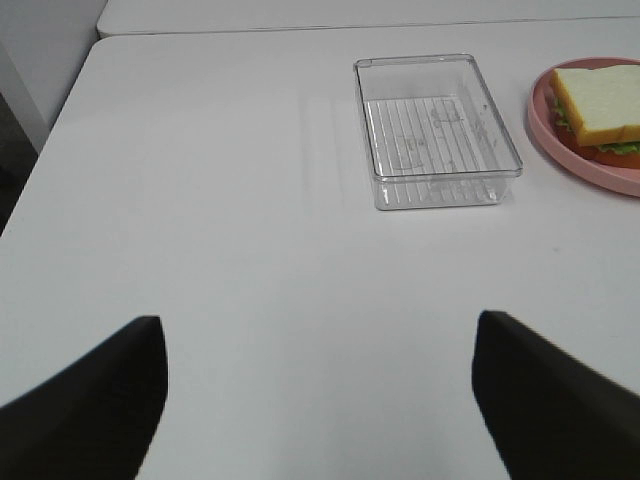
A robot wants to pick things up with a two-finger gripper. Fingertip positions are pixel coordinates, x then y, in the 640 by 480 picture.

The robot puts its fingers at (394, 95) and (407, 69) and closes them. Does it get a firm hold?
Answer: No

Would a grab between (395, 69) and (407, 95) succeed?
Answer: Yes

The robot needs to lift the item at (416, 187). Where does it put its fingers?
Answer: [[351, 145], [377, 137]]

